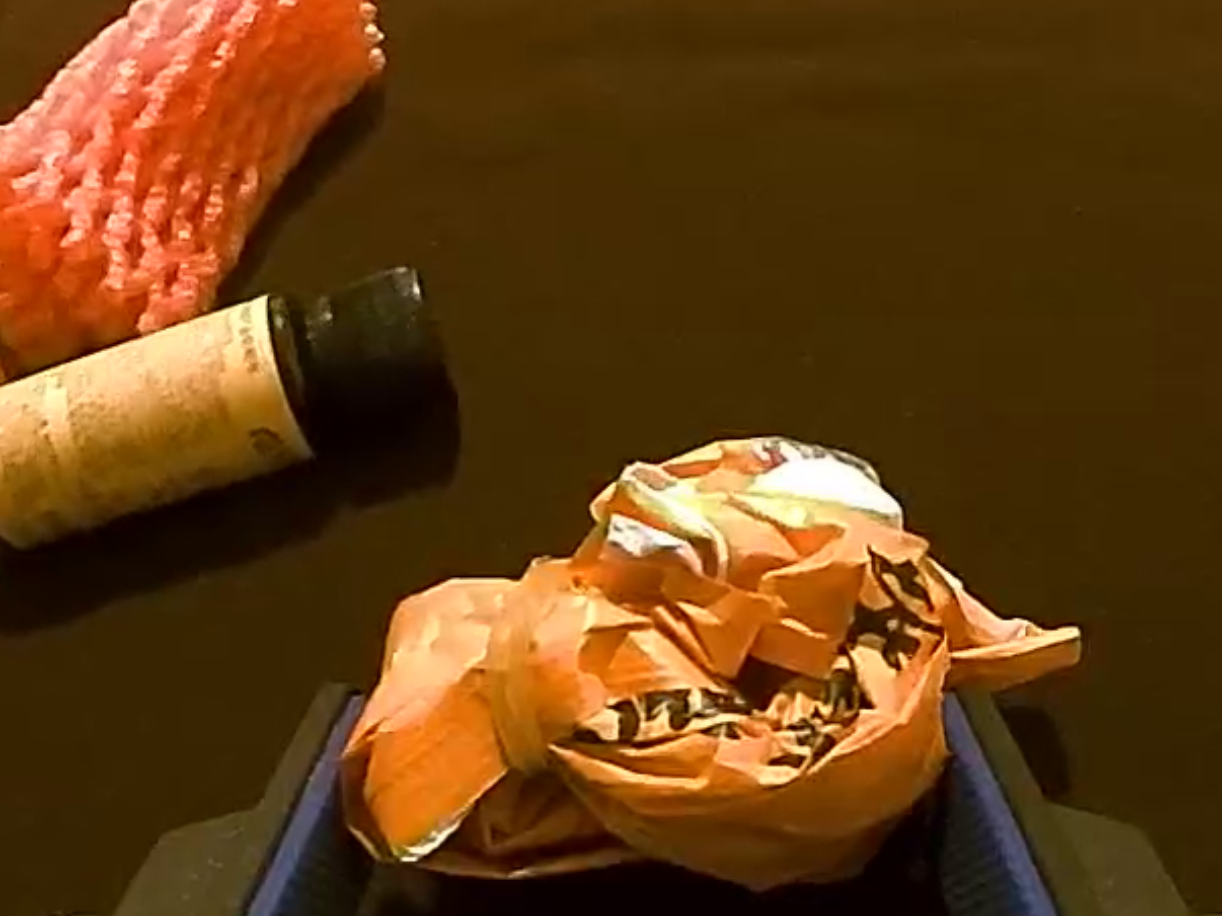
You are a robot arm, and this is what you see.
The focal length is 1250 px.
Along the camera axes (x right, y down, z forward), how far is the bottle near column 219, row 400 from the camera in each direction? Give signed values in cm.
(-5.6, -0.1, 15.4)
